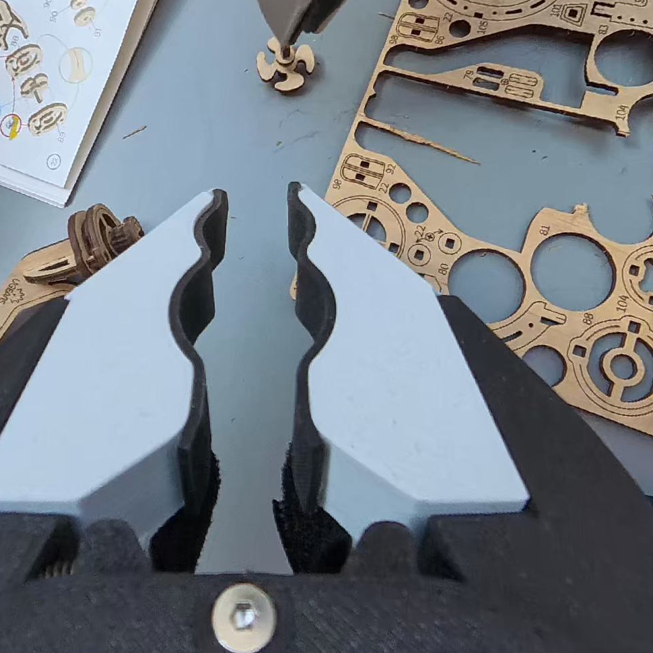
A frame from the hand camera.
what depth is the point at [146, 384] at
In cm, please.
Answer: 7.9 cm
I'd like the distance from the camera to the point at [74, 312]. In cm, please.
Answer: 8.8 cm
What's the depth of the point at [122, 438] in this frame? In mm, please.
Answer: 72 mm
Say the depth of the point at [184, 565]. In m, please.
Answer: 0.189 m
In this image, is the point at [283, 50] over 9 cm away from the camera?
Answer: Yes
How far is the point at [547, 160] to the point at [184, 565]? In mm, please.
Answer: 185 mm
